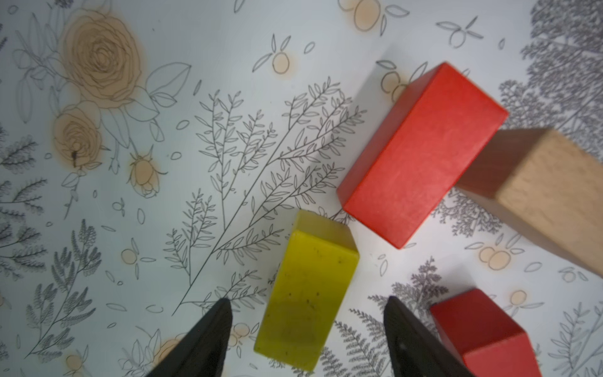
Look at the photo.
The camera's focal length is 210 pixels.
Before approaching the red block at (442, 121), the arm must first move 4.8cm to the right and 7.4cm up.
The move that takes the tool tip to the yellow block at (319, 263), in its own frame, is 0.6cm to the right, 2.2cm up and 0.3cm forward.
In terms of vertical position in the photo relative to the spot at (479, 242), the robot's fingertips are further down.
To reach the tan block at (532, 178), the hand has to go right.
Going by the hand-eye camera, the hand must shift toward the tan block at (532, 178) up.
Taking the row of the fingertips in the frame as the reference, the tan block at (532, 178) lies above it.
